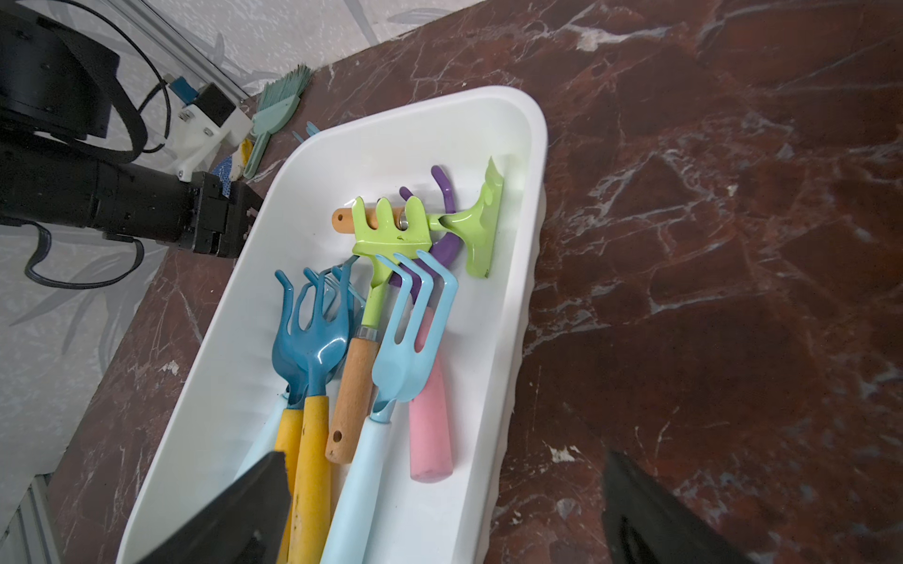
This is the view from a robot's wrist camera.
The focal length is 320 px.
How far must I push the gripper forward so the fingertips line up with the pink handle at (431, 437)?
The pink handle at (431, 437): 6.8 centimeters.
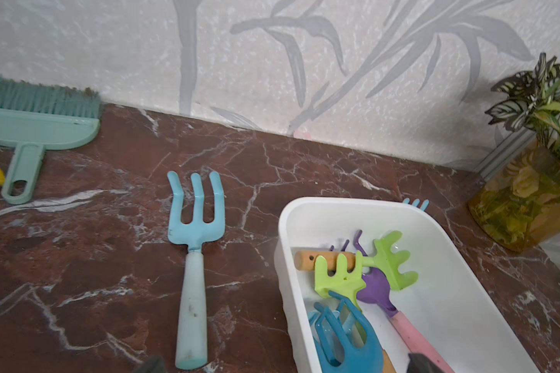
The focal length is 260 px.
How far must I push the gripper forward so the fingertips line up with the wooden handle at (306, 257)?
The wooden handle at (306, 257): 19.0 centimeters.
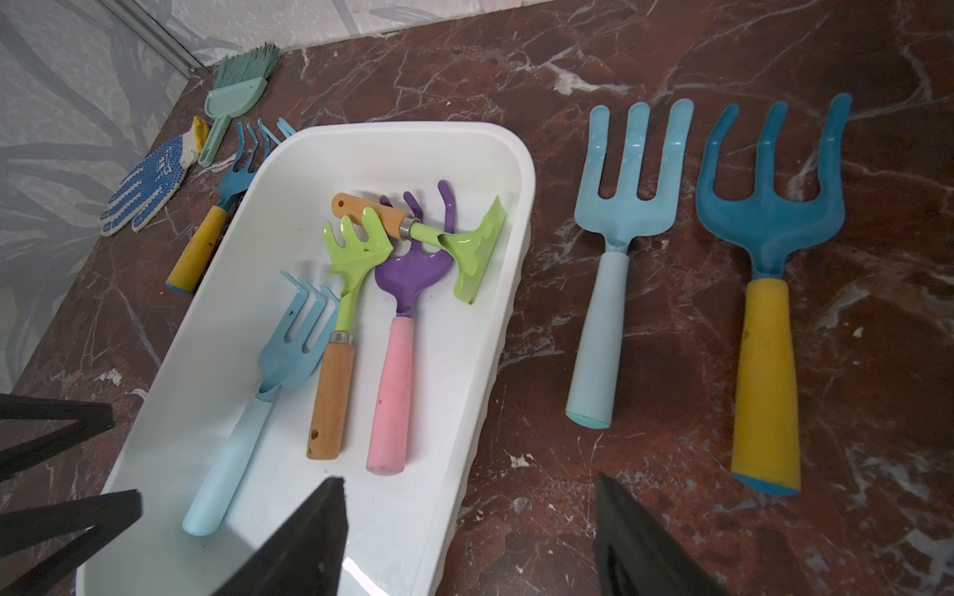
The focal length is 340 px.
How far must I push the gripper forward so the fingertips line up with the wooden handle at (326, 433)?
The wooden handle at (326, 433): 11.5 centimeters.
